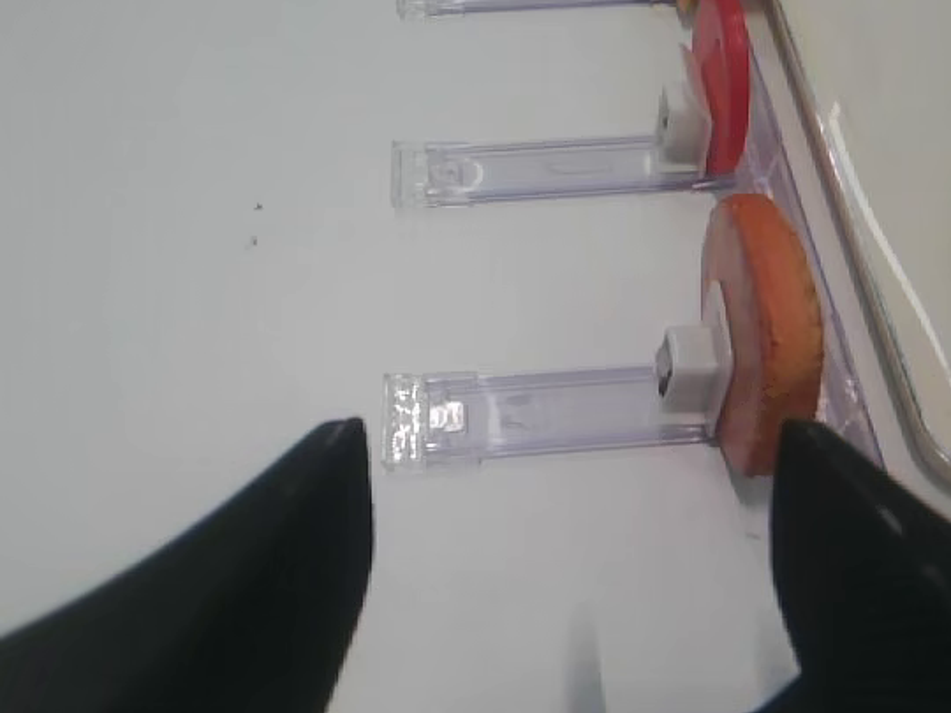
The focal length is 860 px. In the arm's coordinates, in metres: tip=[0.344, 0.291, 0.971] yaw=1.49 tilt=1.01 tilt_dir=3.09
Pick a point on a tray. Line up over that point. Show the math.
Tray: pixel (948, 20)
Spot straight below the gripper: (588, 700)
Gap right in the image ≈ 0.193 m
Gap up in the image ≈ 0.314 m
Image right, in the arm's axes = (cos(yaw), sin(yaw)) = (cos(1.49), sin(1.49)) = (0.081, 0.997)
Image up, in the arm's axes = (-sin(yaw), cos(yaw)) = (-0.997, 0.081)
Move = gap right * image right + gap up * image up = 0.193 * (0.081, 0.997) + 0.314 * (-0.997, 0.081) = (-0.297, 0.218) m
Target = tip + move = (0.344, 0.291) + (-0.297, 0.218) = (0.047, 0.509) m
Length of the move = sqrt((-0.297)^2 + 0.218^2) = 0.368 m
Lined up before moving (within 0.02 m)? 0.368 >= 0.02, so no
